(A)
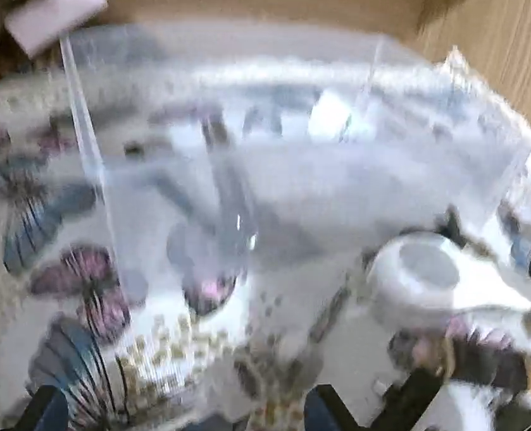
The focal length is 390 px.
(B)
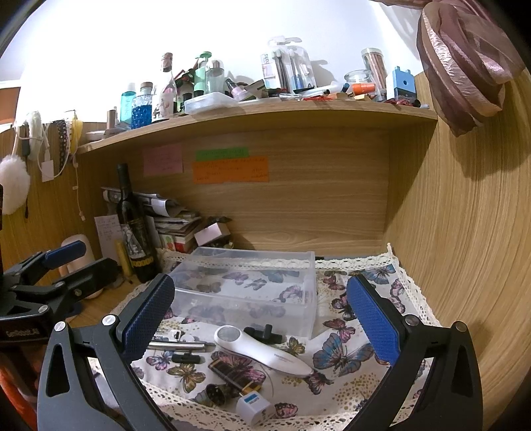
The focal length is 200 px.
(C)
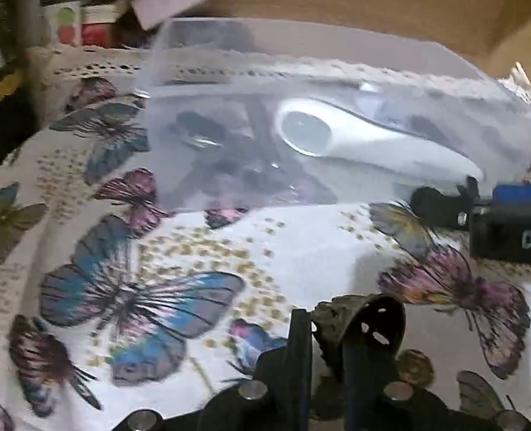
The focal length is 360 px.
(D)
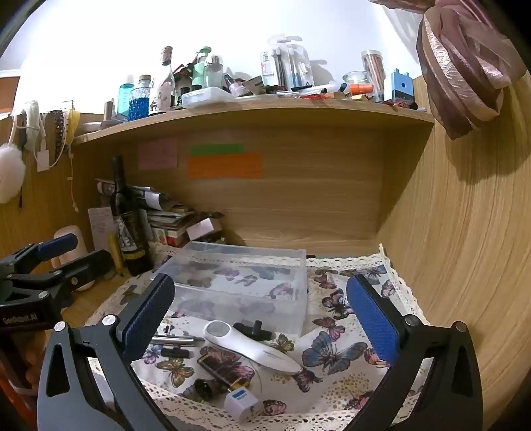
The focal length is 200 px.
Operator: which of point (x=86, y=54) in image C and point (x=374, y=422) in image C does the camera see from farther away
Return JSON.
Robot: {"estimate": "point (x=86, y=54) in image C"}
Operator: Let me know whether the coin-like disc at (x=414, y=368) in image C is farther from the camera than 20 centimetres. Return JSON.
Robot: {"estimate": false}
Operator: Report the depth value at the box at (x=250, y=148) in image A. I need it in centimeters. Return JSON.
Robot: {"estimate_cm": 12.3}
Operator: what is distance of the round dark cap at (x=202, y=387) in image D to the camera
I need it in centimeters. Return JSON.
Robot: {"estimate_cm": 17.4}
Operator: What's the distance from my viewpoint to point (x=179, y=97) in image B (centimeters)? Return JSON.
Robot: {"estimate_cm": 33.9}
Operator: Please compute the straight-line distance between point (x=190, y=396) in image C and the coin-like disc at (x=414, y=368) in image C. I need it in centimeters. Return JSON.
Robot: {"estimate_cm": 9.3}
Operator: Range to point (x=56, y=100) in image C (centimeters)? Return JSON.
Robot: {"estimate_cm": 26.8}
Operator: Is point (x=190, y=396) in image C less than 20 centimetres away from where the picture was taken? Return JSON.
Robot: {"estimate": true}
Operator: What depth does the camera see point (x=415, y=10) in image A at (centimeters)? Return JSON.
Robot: {"estimate_cm": 47.1}
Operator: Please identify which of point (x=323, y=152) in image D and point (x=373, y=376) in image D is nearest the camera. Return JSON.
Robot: {"estimate": "point (x=373, y=376) in image D"}
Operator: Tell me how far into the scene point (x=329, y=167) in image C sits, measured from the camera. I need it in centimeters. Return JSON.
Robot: {"estimate_cm": 19.0}
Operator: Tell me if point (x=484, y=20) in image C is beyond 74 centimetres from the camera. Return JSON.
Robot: {"estimate": false}
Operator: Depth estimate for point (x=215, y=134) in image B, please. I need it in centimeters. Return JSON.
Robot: {"estimate_cm": 47.8}
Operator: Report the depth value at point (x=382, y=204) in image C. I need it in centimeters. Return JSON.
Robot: {"estimate_cm": 21.3}
